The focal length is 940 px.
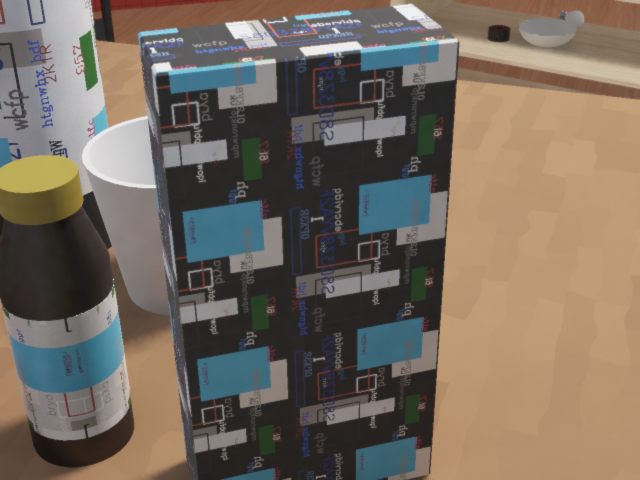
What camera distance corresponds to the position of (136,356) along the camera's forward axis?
0.450 m

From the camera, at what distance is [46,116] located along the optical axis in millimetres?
475

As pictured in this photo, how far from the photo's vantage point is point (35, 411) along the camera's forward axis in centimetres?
37.7

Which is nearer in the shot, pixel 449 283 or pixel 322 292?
pixel 322 292

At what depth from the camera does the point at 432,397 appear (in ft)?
1.181

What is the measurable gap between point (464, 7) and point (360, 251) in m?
1.897

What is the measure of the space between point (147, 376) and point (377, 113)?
20.3 centimetres

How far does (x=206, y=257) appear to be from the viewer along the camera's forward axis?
30.0 cm

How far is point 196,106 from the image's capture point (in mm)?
274

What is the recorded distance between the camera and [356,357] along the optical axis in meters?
0.339

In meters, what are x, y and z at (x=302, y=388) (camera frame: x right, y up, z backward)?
(-0.006, -0.053, -0.339)

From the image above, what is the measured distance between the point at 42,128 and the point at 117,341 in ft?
0.496

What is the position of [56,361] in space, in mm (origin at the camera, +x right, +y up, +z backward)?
(-100, -46, -359)

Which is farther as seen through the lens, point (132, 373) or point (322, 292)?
point (132, 373)

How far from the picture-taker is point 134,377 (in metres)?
0.437

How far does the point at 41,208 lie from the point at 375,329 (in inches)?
4.95

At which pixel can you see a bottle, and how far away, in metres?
[62, 315], 0.350 metres

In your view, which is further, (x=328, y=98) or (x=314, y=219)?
(x=314, y=219)
